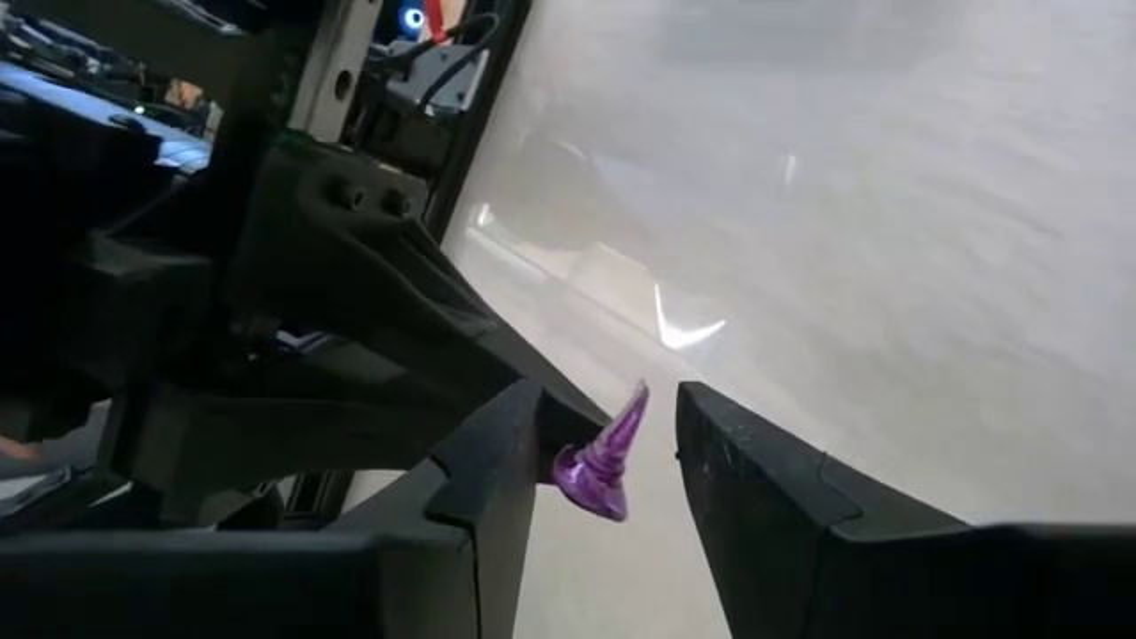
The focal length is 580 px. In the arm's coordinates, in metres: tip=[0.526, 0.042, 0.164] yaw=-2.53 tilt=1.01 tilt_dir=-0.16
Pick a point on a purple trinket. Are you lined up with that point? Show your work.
Purple trinket: at (604, 465)
Going straight down, the gripper lands at: (919, 448)
Error right in the picture ~ -0.003 m
Error up in the picture ~ -0.009 m
Picture right, in the arm's axes = (cos(yaw), sin(yaw)) = (cos(-2.53), sin(-2.53)) = (-0.819, -0.574)
Picture up, in the arm's axes = (-sin(yaw), cos(yaw)) = (0.574, -0.819)
Move = error right * picture right + error up * picture up = -0.003 * (-0.819, -0.574) + (-0.009) * (0.574, -0.819) = (-0.003, 0.009) m
Goal = tip + move = (0.526, 0.042) + (-0.003, 0.009) = (0.523, 0.051) m
Length of the move = sqrt((-0.003)**2 + 0.009**2) = 0.009 m
Lined up (within 0.02 m)? 0.009 < 0.02, so yes
